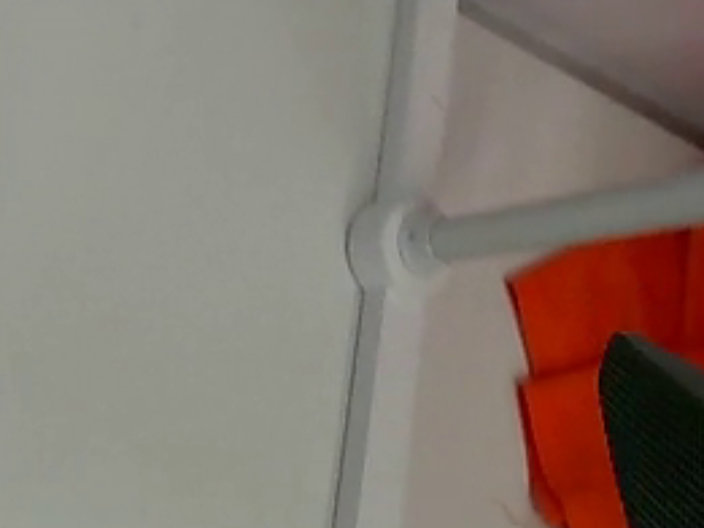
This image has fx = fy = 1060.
In this picture, how far from the camera is the point at (521, 127)? (in cm)
Answer: 68.3 centimetres
depth of the point at (521, 74)
(in cm)
Answer: 69.0 centimetres
The point at (521, 127) from the point at (424, 429), distance? (in cm)
Answer: 21.0 centimetres
the camera and the point at (360, 346) less than 100 centimetres apart?
Answer: yes
Does the gap between the lens and the point at (451, 95) exceed 30 centimetres?
Answer: yes
Is the point at (165, 386) nearer to the camera than the point at (424, 429), or the other way round?
Answer: the point at (165, 386)
